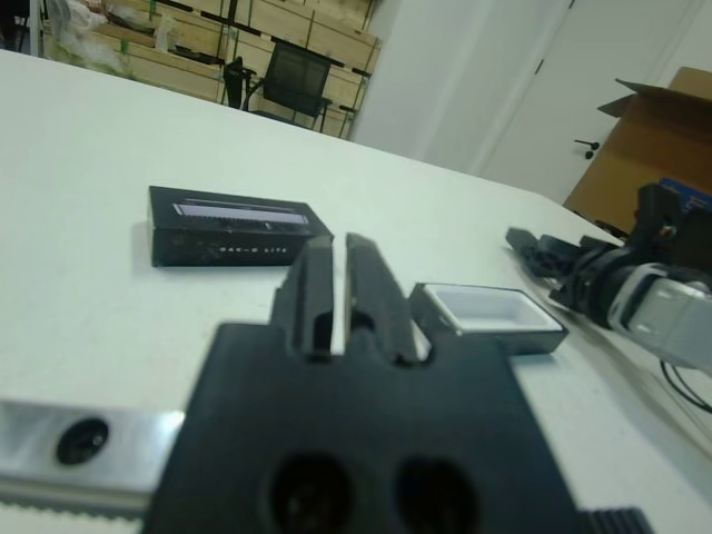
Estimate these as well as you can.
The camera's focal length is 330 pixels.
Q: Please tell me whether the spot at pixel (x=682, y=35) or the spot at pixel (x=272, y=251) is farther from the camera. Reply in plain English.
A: The spot at pixel (x=682, y=35) is further.
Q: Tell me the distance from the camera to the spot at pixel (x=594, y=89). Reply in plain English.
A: Approximately 195.6 centimeters.
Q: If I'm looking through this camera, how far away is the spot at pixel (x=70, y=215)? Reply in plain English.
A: I'd estimate 18.5 centimeters.
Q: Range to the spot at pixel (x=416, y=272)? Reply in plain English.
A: Its depth is about 27.0 centimeters.
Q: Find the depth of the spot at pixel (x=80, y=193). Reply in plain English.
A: The spot at pixel (x=80, y=193) sits about 20.7 centimeters away.
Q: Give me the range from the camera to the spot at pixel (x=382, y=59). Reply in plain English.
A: Depth: 224.6 centimeters.
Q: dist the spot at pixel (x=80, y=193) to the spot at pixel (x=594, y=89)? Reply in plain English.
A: I get 266.7 centimeters.
